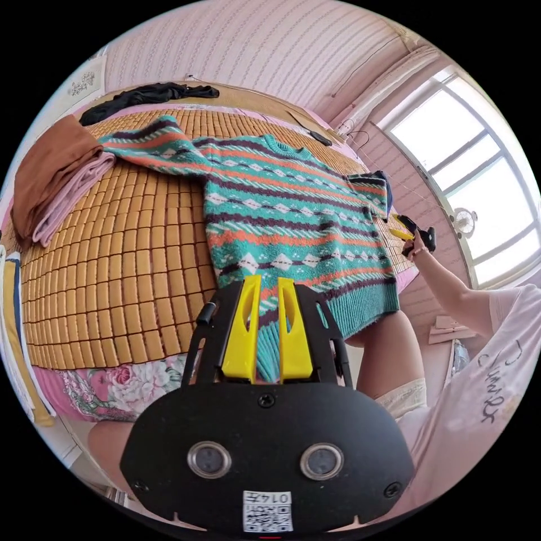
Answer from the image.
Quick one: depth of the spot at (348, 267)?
390 mm

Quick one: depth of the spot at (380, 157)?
1295 mm

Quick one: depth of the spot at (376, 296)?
419 mm

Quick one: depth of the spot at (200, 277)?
245 mm

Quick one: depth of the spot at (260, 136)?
412 mm

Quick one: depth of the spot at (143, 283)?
198 mm

